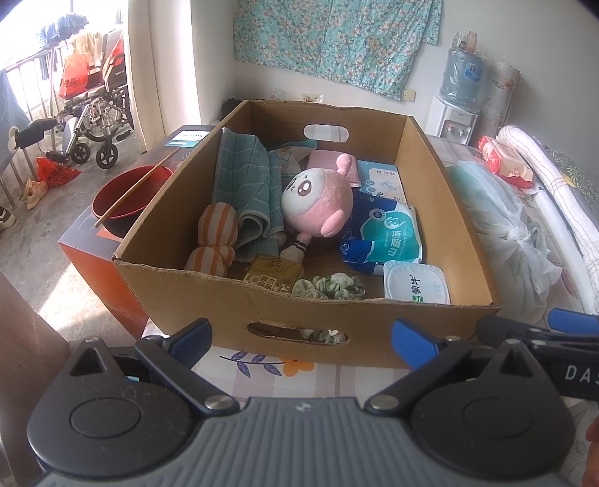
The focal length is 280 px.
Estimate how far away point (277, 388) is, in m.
0.232
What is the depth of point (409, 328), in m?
0.118
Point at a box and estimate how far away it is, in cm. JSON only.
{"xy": [150, 257], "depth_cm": 20.9}
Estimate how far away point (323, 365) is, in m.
0.249
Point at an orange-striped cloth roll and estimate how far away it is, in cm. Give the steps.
Position in the image: (213, 257)
Edges: (198, 234), (234, 245)
Span in pixels = sqrt((234 - 198)^2 + (245 - 234)^2) = 38 px
Actual span: about 4.0 cm
Distance from the camera = focal length * actual span / span in pixels = 280 * 4.0 / 38 = 29.5 cm
